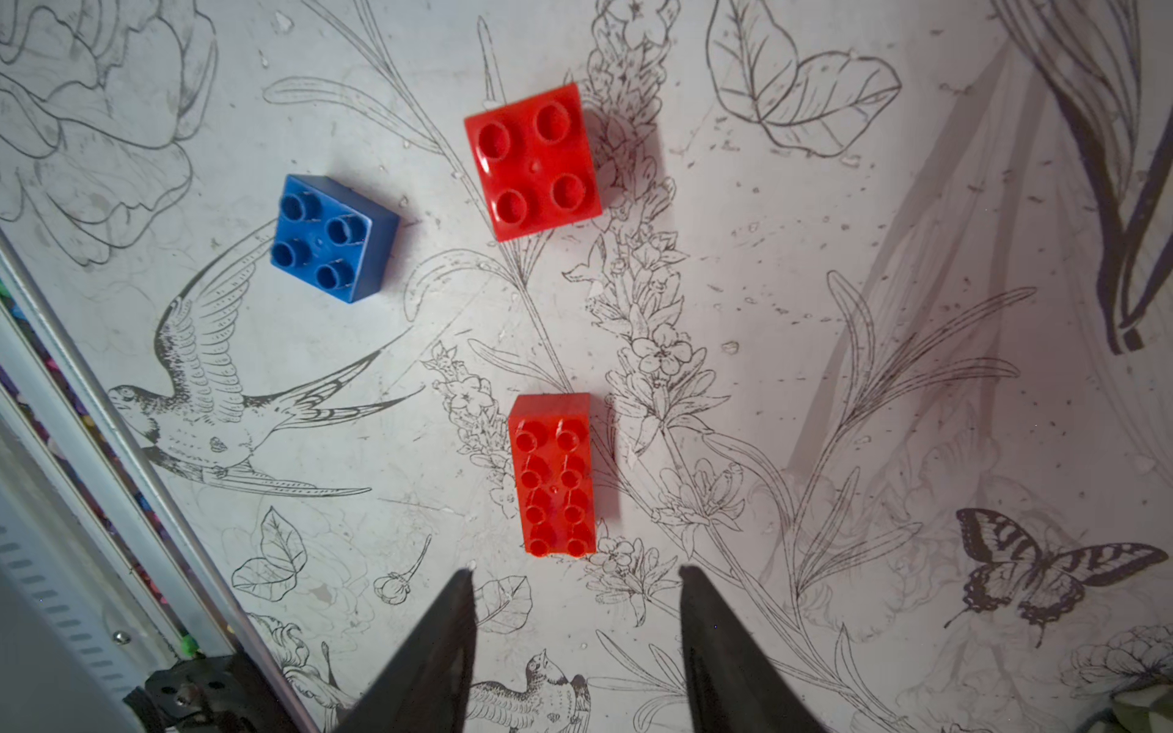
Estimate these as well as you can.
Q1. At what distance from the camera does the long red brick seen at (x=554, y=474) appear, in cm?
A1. 16.8

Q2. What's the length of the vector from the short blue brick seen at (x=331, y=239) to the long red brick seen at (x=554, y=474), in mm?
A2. 114

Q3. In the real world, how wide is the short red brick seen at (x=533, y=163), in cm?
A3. 3.1

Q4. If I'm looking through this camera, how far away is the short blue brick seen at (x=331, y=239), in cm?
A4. 13.9

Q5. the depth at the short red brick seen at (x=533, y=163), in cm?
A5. 11.4

